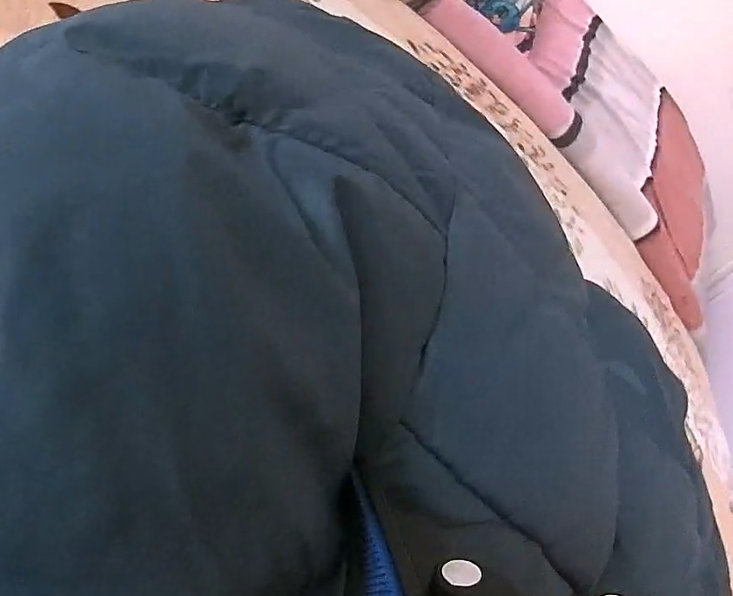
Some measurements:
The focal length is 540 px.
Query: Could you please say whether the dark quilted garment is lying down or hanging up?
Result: Lying down
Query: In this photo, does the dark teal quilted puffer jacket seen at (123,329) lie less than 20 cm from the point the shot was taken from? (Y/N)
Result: Y
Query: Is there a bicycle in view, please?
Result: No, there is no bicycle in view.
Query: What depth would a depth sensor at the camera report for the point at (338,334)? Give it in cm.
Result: about 11.5 cm
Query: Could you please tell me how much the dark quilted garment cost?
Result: Can't tell from the photo
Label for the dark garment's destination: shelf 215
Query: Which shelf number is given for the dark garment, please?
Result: The dark garment should go on shelf 215.
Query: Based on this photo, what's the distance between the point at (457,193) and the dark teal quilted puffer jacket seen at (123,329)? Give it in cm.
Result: about 13.7 cm
